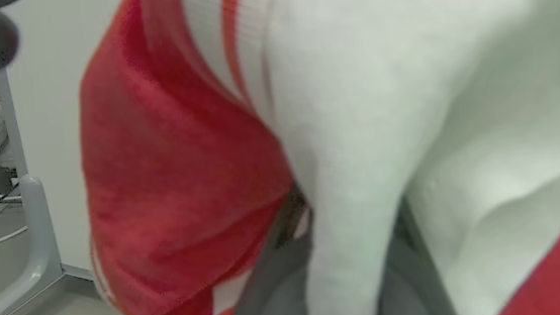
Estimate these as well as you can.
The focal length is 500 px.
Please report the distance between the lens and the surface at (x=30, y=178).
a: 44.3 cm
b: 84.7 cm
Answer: b: 84.7 cm
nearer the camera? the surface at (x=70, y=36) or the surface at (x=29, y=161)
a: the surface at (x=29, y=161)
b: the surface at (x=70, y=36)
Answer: b: the surface at (x=70, y=36)
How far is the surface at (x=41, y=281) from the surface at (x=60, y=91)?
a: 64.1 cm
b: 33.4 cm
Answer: b: 33.4 cm
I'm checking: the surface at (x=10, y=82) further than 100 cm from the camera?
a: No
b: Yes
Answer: a: No
